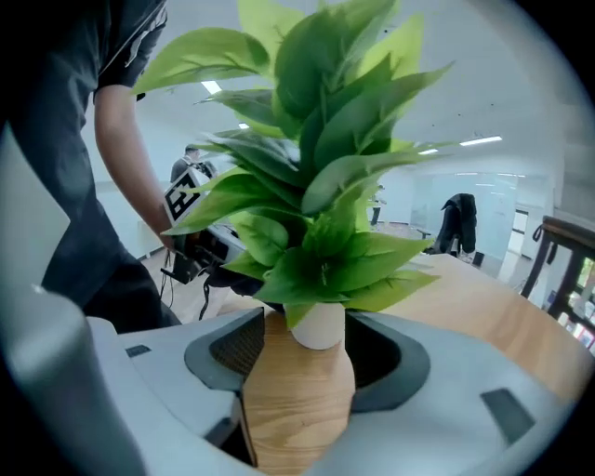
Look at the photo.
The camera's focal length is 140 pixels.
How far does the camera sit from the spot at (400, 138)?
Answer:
about 3.67 meters
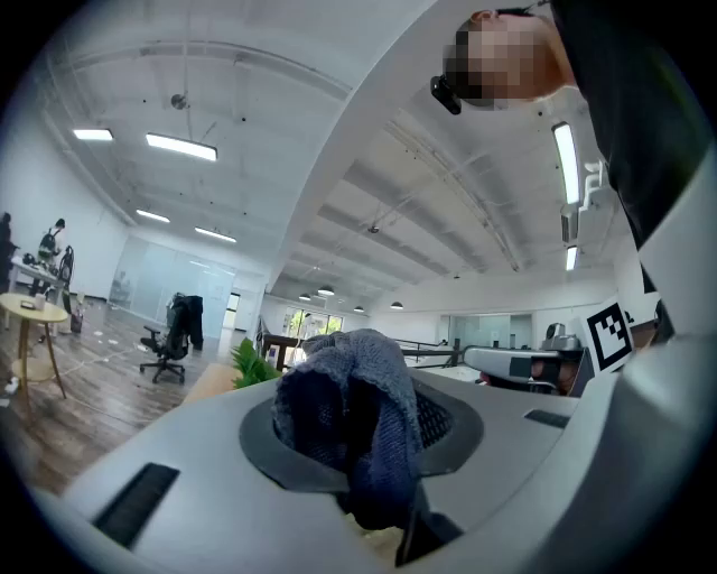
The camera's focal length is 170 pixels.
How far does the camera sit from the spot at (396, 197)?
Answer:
about 2.99 meters
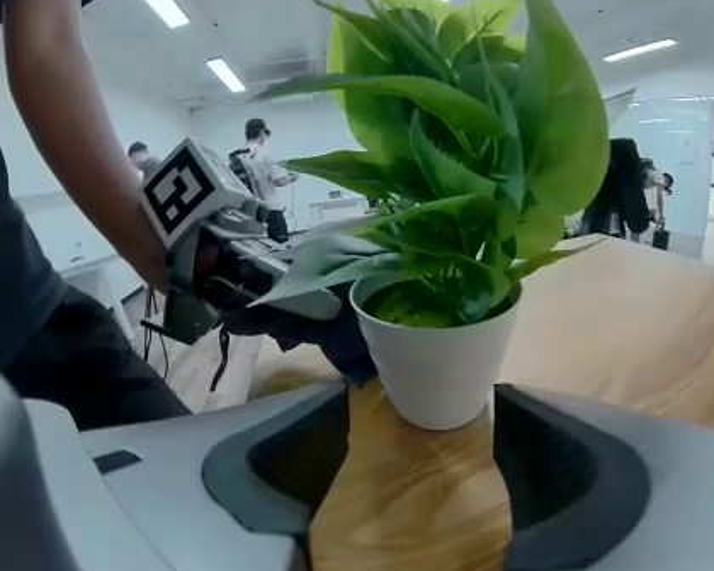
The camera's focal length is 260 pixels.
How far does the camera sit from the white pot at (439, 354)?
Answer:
about 0.15 meters
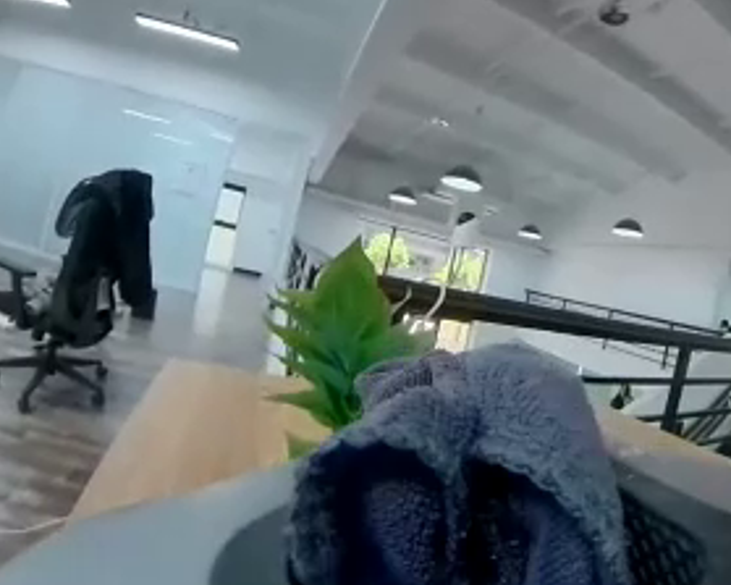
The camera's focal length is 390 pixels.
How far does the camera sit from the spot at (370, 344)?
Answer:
about 0.31 meters
